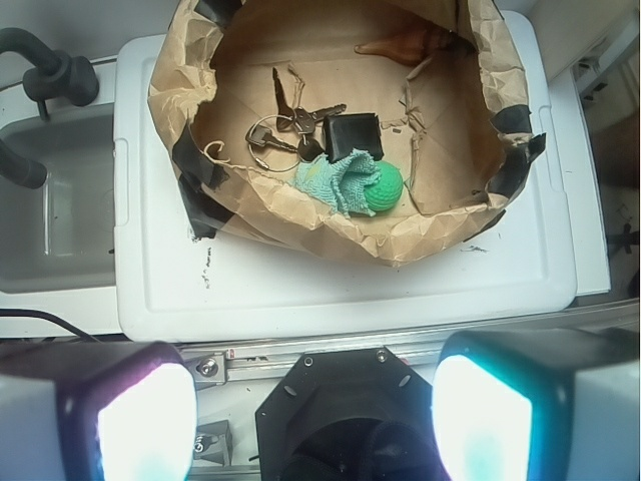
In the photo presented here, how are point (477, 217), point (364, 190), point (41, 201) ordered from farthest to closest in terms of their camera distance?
point (41, 201), point (364, 190), point (477, 217)

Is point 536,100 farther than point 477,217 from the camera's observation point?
Yes

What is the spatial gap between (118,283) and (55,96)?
0.197 meters

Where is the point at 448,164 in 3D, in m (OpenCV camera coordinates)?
(0.131, -0.074, 0.298)

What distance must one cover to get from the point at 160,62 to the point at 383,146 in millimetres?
193

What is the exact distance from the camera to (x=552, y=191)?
294 millimetres

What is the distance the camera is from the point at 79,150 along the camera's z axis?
327mm

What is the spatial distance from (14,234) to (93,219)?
0.092 m

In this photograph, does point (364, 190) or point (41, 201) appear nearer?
point (364, 190)

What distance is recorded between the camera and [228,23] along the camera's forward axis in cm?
22.0

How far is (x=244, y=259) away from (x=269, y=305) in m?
0.046

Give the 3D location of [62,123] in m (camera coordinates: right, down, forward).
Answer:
(-0.251, -0.126, 0.323)

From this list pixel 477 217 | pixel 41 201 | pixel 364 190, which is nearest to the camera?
pixel 477 217

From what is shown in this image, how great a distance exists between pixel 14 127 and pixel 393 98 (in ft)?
1.299

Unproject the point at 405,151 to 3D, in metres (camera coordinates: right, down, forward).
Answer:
(0.092, -0.086, 0.302)

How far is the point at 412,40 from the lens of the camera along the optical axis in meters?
0.286

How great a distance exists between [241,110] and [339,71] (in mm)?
99

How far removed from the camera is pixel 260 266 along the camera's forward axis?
0.961 feet

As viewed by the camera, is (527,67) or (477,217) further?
(527,67)

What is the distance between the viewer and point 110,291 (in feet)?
0.988

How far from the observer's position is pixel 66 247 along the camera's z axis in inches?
12.56

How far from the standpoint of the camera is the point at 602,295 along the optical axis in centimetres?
28.8

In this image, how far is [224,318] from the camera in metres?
0.289
